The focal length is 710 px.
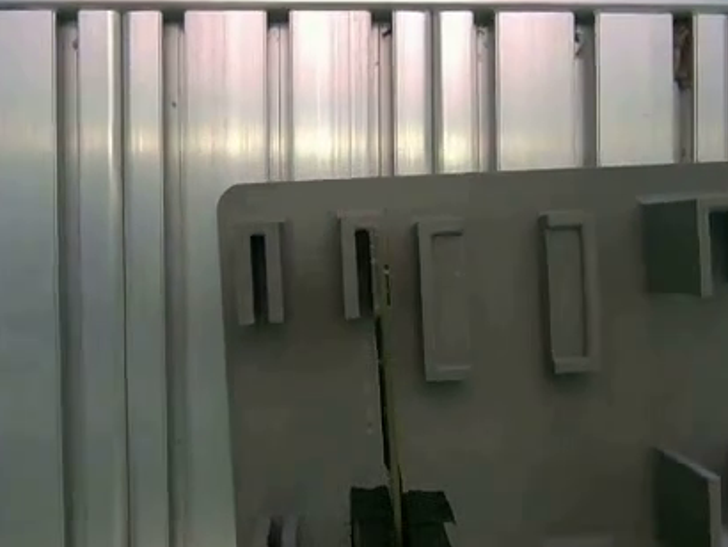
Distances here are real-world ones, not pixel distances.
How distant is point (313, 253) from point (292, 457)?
0.08 m

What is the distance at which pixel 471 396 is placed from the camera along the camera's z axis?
10.55 inches

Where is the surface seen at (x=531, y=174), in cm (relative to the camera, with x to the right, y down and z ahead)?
(6.3, -3.7, 26.6)

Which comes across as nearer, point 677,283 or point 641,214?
point 677,283

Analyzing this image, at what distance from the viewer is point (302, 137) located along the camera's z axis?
0.27m

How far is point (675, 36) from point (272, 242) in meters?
0.18

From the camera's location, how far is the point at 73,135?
265mm

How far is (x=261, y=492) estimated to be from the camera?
265 millimetres

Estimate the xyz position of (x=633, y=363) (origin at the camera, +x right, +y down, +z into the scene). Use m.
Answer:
(0.102, 0.034, 0.271)

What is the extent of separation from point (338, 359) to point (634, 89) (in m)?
0.16

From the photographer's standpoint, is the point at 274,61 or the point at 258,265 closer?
the point at 258,265

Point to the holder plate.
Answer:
[496,412]

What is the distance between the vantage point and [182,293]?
26.9 centimetres

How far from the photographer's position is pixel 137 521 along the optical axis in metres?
0.27

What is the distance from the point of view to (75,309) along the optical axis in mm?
267

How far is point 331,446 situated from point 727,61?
216 mm

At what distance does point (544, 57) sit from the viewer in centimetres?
27.2
